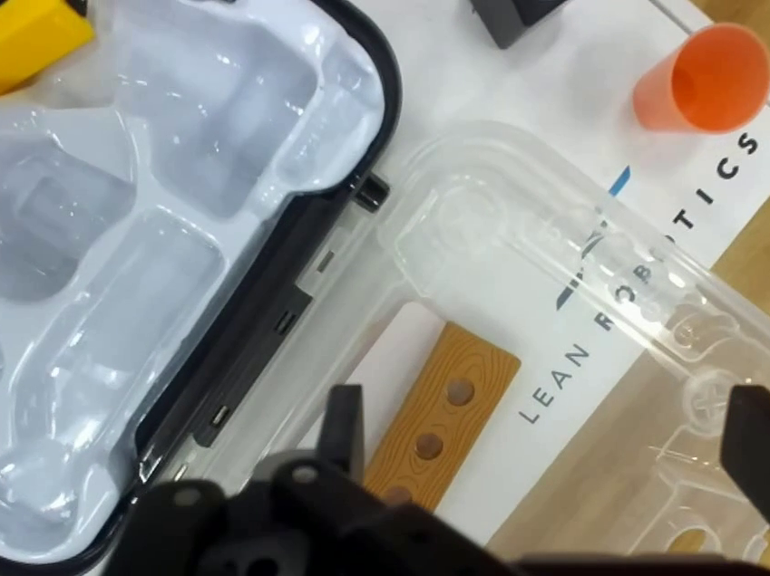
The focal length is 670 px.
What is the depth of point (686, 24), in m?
0.310
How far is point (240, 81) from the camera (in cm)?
28.3
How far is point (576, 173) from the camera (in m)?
0.312
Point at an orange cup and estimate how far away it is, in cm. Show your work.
Location: (702, 91)
Edge pixels: (675, 51), (739, 127)
Apparent size = sqrt((739 - 675)^2 + (127 - 51)^2) = 99 px
Physical size: about 4.0 cm
Depth = focal length * physical size / apparent size = 670 * 4.0 / 99 = 27.1 cm
